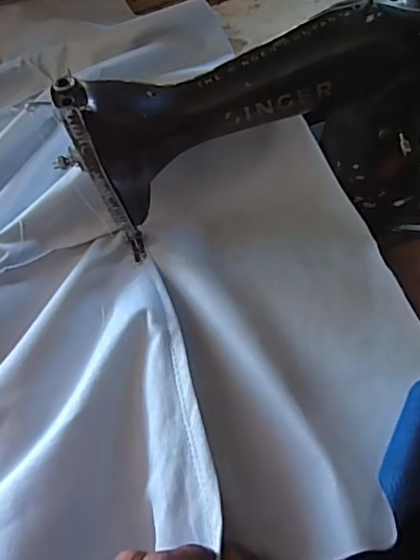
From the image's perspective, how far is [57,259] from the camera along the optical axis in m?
0.52

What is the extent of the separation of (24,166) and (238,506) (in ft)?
1.23

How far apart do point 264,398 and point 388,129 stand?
0.23 m

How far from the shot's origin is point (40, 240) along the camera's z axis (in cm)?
51.6

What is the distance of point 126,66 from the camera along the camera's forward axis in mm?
620

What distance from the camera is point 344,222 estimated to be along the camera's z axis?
19.28 inches

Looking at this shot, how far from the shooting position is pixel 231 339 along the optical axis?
45.4cm

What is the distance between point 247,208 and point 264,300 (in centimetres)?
9.3

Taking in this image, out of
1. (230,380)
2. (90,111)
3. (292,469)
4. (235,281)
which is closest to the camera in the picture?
(90,111)

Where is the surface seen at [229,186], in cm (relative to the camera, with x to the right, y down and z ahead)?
(1.9, -8.8, 51.6)

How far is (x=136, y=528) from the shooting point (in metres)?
0.41

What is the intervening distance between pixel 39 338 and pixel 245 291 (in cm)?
16.8

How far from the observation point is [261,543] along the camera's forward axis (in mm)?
387

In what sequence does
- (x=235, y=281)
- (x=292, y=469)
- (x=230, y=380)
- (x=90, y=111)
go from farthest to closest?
(x=235, y=281), (x=230, y=380), (x=292, y=469), (x=90, y=111)

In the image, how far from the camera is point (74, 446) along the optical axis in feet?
1.35

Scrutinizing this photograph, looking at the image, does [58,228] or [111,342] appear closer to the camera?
[111,342]

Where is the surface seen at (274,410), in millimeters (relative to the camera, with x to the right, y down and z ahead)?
(48, 91, 419)

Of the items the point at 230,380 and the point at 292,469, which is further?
the point at 230,380

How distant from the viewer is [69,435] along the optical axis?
41.4cm

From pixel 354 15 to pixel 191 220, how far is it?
0.766 feet

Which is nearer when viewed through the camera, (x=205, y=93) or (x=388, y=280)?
(x=205, y=93)

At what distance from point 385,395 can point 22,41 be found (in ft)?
1.96

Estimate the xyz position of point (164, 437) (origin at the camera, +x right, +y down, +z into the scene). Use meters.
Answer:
(-0.030, 0.104, 0.404)
